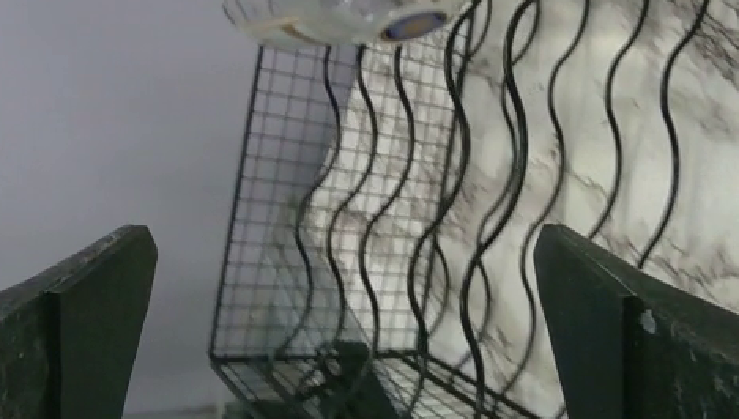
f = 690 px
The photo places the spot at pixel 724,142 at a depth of 30.0 cm.
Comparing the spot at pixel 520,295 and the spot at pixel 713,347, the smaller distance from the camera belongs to the spot at pixel 713,347.
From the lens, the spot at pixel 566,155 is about 37.9 cm away.
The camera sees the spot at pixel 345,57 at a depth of 61.6 cm.
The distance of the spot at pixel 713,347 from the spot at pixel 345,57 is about 55.9 cm.
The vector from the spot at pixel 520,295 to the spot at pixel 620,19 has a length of 16.3 cm.
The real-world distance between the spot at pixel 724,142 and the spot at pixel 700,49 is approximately 4.7 cm.
